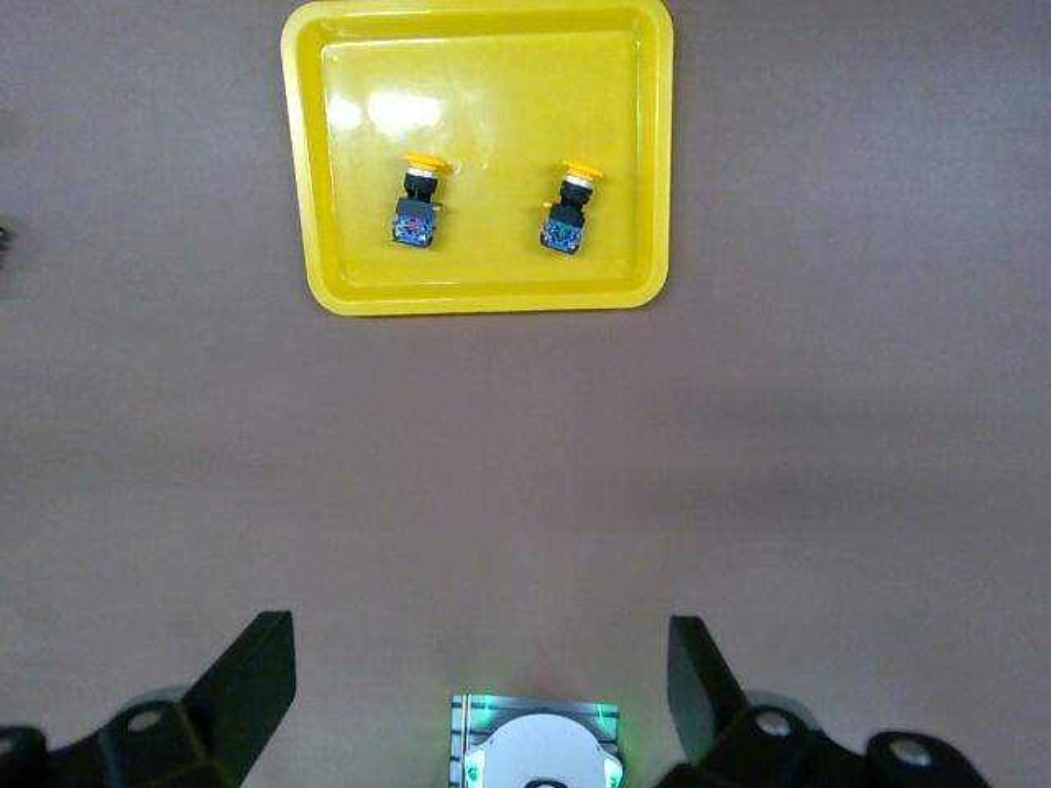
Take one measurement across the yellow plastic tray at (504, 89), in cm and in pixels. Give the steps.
True size ≈ 33.5 cm
Edge pixels: (294, 157), (669, 157)
Apparent size = 669 - 294 = 375 px
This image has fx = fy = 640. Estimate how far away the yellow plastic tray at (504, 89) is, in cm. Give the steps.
Distance = focal length · true size / apparent size = 640 · 33.5 / 375 = 57.2 cm
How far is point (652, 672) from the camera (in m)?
0.720
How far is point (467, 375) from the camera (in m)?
0.637
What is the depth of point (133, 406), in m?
0.653
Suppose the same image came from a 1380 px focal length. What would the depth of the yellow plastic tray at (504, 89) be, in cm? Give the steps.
Distance = focal length · true size / apparent size = 1380 · 33.5 / 375 = 123.3 cm
